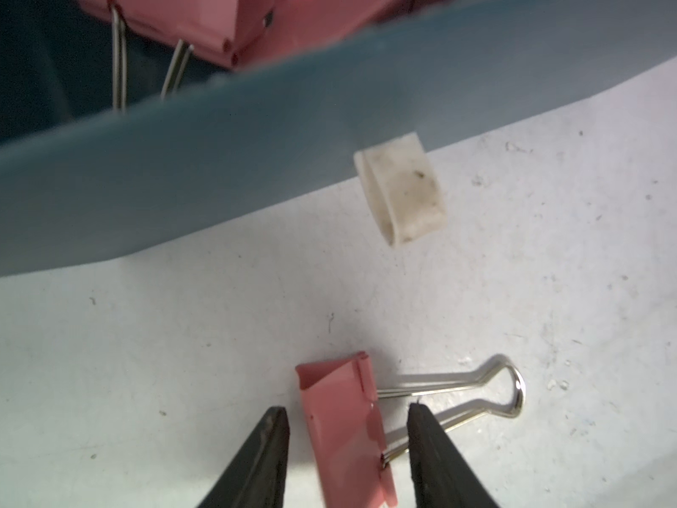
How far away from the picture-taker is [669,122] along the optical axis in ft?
0.324

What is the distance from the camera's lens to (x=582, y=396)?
10.4 cm

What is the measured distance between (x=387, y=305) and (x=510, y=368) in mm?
49

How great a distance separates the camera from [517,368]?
0.333 ft

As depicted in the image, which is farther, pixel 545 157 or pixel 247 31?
pixel 545 157

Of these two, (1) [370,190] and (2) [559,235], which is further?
(2) [559,235]

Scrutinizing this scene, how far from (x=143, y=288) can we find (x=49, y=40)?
7.5cm

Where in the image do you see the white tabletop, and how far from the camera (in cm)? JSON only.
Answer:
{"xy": [95, 373], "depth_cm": 9.5}

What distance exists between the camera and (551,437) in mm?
104

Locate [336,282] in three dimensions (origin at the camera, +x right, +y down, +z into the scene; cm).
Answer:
(-0.1, 0.9, 9.7)

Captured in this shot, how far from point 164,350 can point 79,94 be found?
0.262 feet

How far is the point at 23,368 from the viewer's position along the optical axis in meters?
0.094

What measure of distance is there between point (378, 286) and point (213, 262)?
0.056 meters

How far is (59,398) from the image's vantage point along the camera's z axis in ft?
0.312

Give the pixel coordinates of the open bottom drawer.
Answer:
(228, 154)

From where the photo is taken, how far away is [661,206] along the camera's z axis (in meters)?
0.100

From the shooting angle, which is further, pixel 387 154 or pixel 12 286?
pixel 12 286

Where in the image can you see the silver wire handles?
(520, 393)

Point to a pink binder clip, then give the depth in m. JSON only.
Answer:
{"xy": [341, 440], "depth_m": 0.093}

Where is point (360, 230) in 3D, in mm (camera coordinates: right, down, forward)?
(8, -7, 96)

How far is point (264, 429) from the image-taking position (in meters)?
0.080
